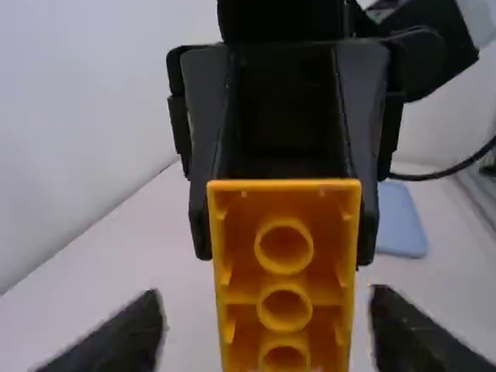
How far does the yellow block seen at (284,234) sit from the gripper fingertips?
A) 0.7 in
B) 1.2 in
B
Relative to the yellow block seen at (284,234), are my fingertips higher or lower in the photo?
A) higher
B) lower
B
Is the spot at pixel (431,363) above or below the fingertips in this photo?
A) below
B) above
A
